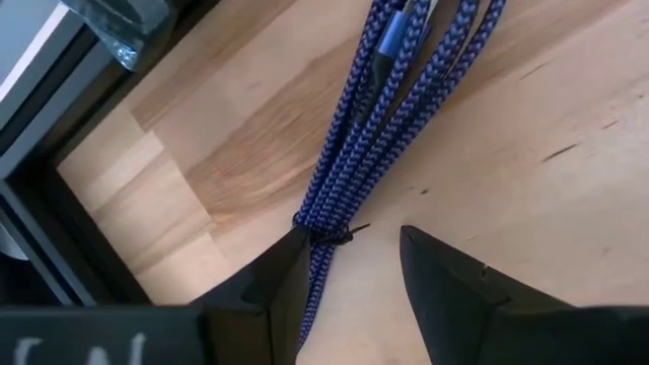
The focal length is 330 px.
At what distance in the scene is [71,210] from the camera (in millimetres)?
154

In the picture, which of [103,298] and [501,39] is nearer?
[501,39]

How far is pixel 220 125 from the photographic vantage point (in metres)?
0.12

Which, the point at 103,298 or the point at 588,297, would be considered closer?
the point at 588,297

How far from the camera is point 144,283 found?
162mm

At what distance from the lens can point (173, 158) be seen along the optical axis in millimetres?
133

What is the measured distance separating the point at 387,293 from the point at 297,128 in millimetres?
69

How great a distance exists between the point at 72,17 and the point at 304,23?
7.1 cm

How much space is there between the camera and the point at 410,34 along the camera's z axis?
88mm

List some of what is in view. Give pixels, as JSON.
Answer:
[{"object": "thin tie", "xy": [327, 236]}]

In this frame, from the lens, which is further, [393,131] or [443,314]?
[393,131]

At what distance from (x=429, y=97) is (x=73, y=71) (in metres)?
0.12

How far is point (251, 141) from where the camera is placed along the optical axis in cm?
12.0

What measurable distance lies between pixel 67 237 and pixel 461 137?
0.17 m

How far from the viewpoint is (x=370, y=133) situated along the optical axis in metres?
0.10

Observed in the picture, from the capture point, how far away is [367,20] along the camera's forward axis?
0.305ft

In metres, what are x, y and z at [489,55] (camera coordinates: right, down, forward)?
(0.045, -0.036, 0.091)

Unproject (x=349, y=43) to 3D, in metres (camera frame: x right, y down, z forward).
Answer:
(0.007, -0.044, 0.100)
